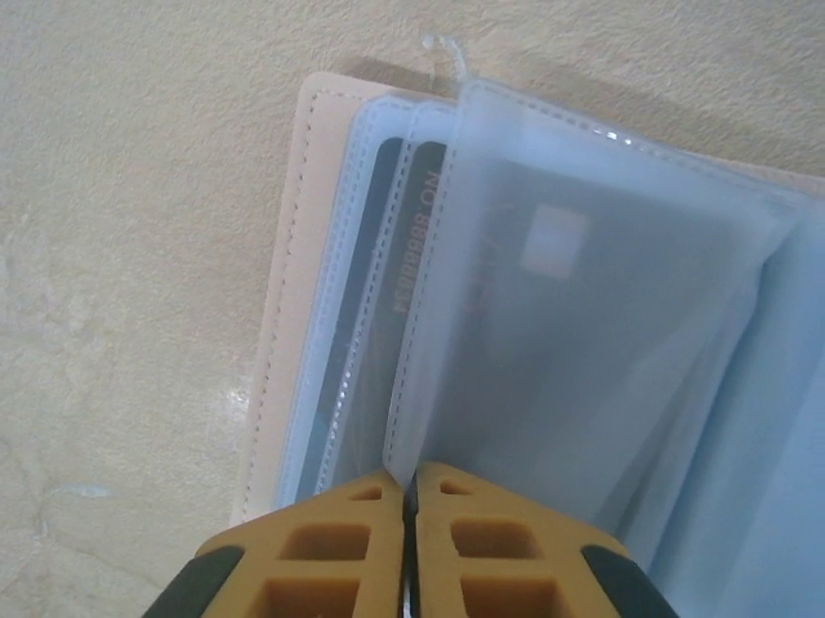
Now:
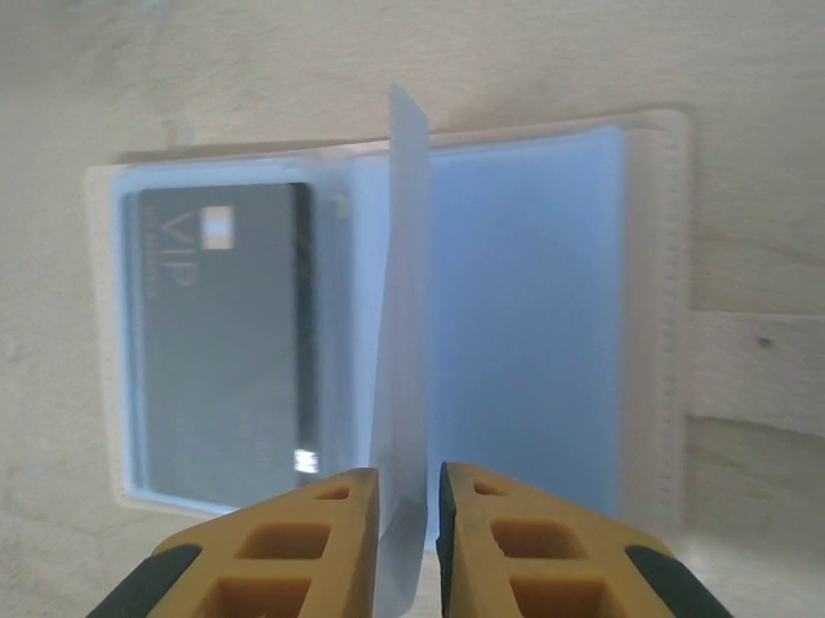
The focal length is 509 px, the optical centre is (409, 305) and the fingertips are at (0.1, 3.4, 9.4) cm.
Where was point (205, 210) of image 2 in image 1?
[540, 208]
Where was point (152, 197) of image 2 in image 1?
[442, 159]
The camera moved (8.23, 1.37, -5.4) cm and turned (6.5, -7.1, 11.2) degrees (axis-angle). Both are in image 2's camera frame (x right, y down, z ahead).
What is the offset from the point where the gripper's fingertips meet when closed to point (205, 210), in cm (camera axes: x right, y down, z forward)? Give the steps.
Same point in image 1: (540, 208)
Lens distortion: small
Without the rotation = (540, 208) rotated by (-6.5, 7.1, -11.2) degrees = (590, 234)
Disparity in x = 590 - 205 = 385 px
Pixels from centre = 590 - 409 = 181 px
Depth = (focal length * move right - pixels from centre * move ahead) / disparity = (509 * 8.23 - 181 * (-5.4)) / 385 = (4189.07 - (-977.4)) / 385 = 5166.47 / 385 = 13.4 cm
Right of the camera = (x - centre x) * depth / focal length = (205 - 409) * 13.4 / 509 = -5.4 cm
Down from the camera = (y - centre y) * depth / focal length = (210 - 305) * 13.4 / 509 = -2.5 cm
From the fingertips = (right, down, depth) - fingertips = (-5.4, -2.5, 13.4) - (0.1, 3.4, 9.4) = (-5.5, -5.9, 4.0) cm
Between the fingers? no
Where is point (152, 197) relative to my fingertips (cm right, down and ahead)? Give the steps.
Same point in image 1: (442, 159)
Lens distortion: small
Without the rotation = (442, 159) rotated by (-6.5, 7.1, -11.2) degrees = (481, 208)
Disparity in x = 481 - 152 = 329 px
Pixels from centre = 481 - 409 = 72 px
Depth = (focal length * move right - pixels from centre * move ahead) / disparity = (509 * 8.23 - 72 * (-5.4)) / 329 = (4189.07 - (-388.8)) / 329 = 4577.87 / 329 = 13.9 cm
Right of the camera = (x - centre x) * depth / focal length = (152 - 409) * 13.9 / 509 = -7.0 cm
Down from the camera = (y - centre y) * depth / focal length = (197 - 305) * 13.9 / 509 = -2.9 cm
From the fingertips = (right, down, depth) - fingertips = (-7.0, -2.9, 13.9) - (0.1, 3.4, 9.4) = (-7.1, -6.3, 4.5) cm
Between the fingers? no
